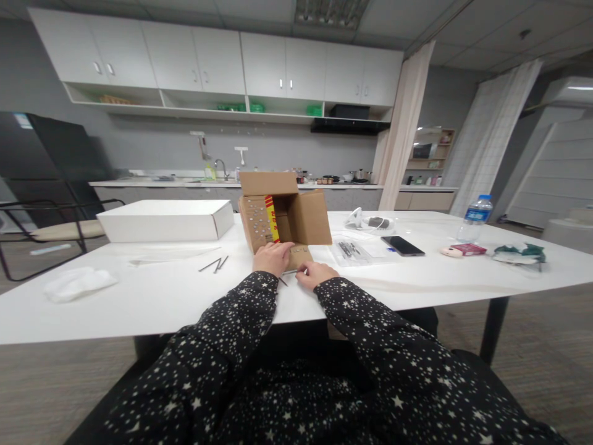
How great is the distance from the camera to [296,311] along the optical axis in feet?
1.19

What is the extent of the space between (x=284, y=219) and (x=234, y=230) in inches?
10.68

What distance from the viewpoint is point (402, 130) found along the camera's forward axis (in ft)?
6.68

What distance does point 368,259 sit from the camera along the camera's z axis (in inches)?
21.40

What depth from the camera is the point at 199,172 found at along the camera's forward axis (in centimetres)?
281.1

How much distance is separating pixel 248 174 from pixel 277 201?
207 millimetres

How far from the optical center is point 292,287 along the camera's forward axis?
43.1cm

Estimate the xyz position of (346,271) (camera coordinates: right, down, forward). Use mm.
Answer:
(129, 168, 482)

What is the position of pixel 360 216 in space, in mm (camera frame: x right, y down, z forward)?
(281, -33, 832)

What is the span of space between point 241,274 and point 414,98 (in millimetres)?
2515

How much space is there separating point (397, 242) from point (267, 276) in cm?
50.1

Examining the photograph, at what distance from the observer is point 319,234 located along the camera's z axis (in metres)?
0.52

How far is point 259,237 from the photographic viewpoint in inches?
20.55

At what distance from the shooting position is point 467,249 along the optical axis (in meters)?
0.58

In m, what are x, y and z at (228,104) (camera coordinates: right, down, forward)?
(-0.735, -1.715, 2.254)

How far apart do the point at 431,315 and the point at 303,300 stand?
485mm

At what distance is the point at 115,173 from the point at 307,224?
3.32 m

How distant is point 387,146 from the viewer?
2341mm
